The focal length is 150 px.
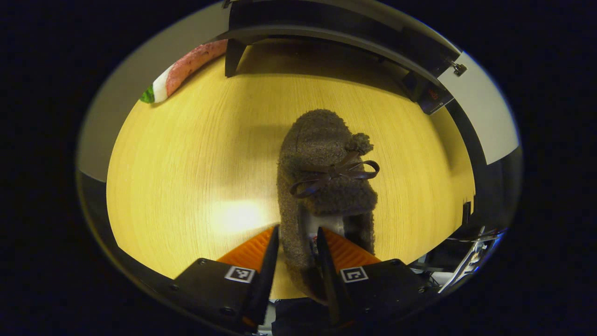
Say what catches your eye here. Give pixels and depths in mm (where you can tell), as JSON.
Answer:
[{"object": "wooden tabletop", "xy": [186, 163], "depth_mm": 149}, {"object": "fuzzy brown shoe", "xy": [326, 186]}]

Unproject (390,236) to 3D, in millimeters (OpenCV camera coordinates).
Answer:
(128, 106, 161)

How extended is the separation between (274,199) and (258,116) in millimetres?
120

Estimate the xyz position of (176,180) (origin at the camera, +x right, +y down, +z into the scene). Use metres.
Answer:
(-0.154, 0.015, 0.142)

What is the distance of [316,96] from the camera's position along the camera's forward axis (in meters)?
0.20

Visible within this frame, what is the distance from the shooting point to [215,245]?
0.429 feet

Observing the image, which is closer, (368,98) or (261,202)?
(261,202)

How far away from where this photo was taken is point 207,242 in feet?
0.42

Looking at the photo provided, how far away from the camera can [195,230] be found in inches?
5.18

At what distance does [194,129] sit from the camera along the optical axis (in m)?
0.16

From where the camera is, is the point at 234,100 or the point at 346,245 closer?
the point at 346,245

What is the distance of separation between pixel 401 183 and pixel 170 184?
0.32 metres

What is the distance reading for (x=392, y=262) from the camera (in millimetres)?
65

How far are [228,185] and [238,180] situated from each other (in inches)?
0.52

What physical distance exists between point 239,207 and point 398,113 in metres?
0.32

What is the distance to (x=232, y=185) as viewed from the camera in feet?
0.50

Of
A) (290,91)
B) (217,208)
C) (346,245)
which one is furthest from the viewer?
(290,91)

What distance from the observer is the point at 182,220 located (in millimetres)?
131
